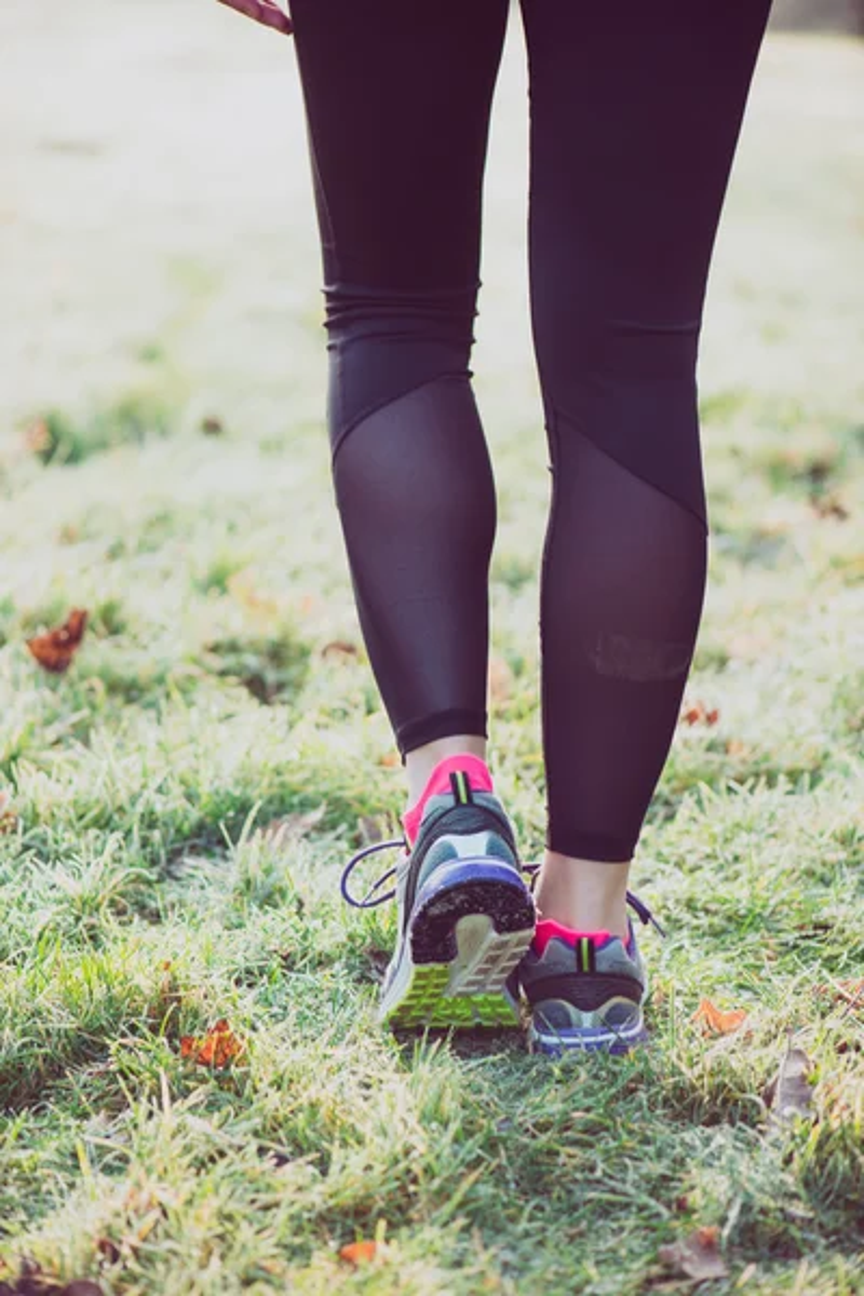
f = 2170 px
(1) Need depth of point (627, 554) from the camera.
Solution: The depth is 150.0cm.
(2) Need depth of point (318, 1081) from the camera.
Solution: The depth is 150.8cm.
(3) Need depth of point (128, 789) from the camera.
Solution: The depth is 196.2cm.
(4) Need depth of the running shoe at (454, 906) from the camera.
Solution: The depth is 147.6cm.
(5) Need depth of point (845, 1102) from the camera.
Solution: The depth is 146.1cm.
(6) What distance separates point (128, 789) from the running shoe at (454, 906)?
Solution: Looks like 56.8cm.
